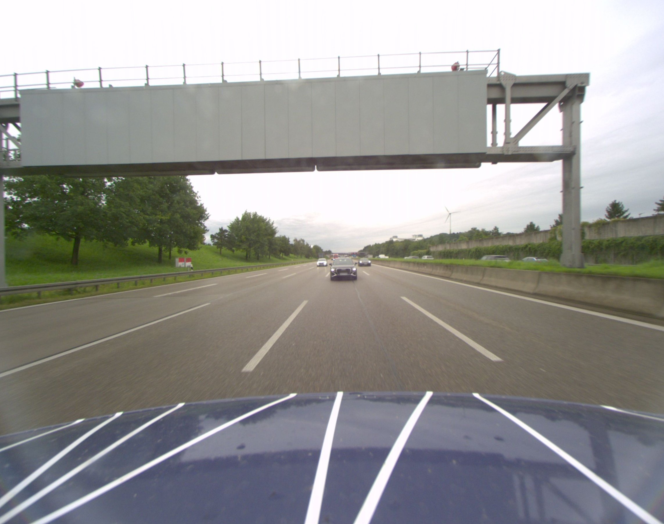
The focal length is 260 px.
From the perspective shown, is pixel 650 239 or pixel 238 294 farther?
pixel 650 239

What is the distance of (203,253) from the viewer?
54.1 metres

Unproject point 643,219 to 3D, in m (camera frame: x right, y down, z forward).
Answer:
(37.32, -5.10, 30.28)

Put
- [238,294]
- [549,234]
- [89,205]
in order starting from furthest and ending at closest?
[549,234]
[89,205]
[238,294]

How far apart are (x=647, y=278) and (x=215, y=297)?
14096mm

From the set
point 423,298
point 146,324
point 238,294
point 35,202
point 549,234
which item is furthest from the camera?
point 549,234

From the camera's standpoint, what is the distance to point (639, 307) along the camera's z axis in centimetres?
565

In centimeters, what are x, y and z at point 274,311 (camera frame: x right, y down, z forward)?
(-187, 161, 868)

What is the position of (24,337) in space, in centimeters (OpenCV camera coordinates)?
(-744, 182, 670)

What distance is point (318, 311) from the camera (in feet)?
27.0

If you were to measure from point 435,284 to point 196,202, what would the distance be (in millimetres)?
33556

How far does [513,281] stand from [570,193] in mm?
3791

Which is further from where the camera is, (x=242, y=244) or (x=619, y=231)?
(x=242, y=244)

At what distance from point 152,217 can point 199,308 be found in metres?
26.1

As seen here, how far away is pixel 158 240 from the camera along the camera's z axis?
32.2 meters

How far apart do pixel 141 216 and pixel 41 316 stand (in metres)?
21.9

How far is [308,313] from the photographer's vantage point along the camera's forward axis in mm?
7990

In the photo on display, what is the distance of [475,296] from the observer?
954cm

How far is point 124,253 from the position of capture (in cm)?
3447

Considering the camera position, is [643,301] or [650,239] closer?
[643,301]

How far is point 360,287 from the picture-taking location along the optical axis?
1386 centimetres

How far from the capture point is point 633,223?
103 feet

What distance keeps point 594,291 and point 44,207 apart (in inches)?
1270
